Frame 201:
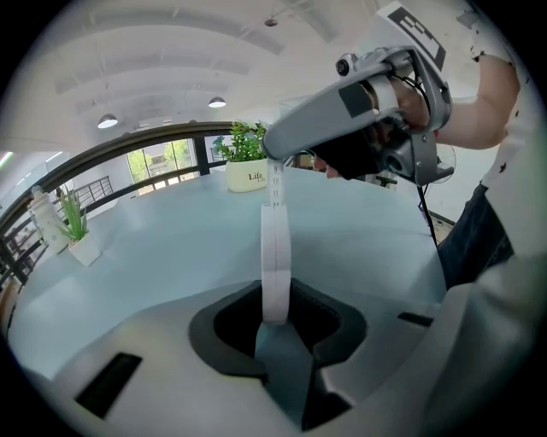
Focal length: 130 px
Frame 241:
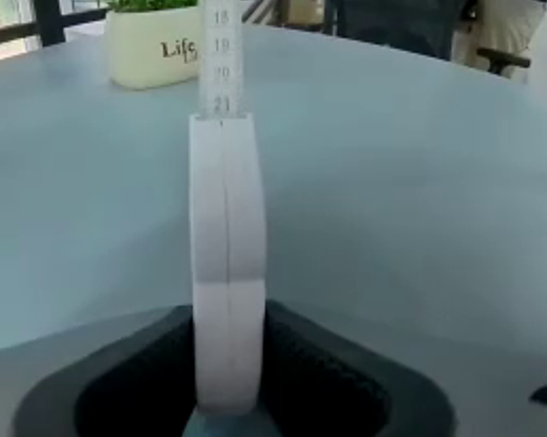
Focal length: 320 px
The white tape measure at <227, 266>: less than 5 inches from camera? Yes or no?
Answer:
Yes
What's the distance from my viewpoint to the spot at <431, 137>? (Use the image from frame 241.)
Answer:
9.7 inches
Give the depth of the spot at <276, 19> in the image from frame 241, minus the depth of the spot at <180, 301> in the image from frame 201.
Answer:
120.4 inches
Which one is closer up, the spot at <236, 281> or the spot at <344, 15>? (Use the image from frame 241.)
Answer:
The spot at <236, 281>
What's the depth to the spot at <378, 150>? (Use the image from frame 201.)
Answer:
4.0 inches
